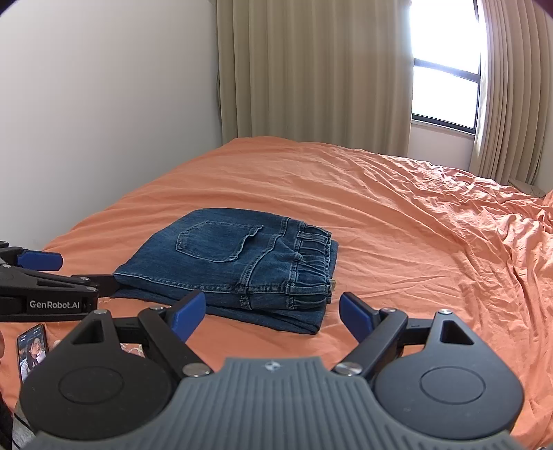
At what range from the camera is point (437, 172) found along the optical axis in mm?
913

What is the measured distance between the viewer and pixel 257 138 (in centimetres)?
123.3

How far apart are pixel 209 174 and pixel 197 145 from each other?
108.7 cm

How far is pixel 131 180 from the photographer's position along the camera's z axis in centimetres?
120.0

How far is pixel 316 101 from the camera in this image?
5.135 ft

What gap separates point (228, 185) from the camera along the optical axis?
70.9cm

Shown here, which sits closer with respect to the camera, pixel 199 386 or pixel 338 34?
pixel 199 386

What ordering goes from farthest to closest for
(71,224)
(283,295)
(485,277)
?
(71,224) → (485,277) → (283,295)

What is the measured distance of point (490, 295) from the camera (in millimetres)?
354

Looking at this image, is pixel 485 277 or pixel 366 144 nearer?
pixel 485 277

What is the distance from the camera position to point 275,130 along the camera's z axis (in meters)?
1.77

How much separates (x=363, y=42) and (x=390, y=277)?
1.60 meters

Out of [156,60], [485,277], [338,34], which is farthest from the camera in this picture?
[338,34]

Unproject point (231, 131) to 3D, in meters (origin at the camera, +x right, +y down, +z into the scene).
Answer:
(-0.330, -0.784, 1.904)

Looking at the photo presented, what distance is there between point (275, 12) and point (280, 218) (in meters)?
1.75

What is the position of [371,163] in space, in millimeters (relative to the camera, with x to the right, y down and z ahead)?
(391, -275, 966)

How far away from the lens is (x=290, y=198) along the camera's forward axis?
648mm

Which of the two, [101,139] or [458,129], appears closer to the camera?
[101,139]

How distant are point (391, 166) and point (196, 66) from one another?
141.8 cm

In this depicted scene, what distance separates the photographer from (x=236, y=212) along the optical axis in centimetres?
52.4

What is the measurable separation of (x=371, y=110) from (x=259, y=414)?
1.78 meters

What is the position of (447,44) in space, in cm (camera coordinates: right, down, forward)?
(127.6, -137.2, 119.6)

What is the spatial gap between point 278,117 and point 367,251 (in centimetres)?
151.5
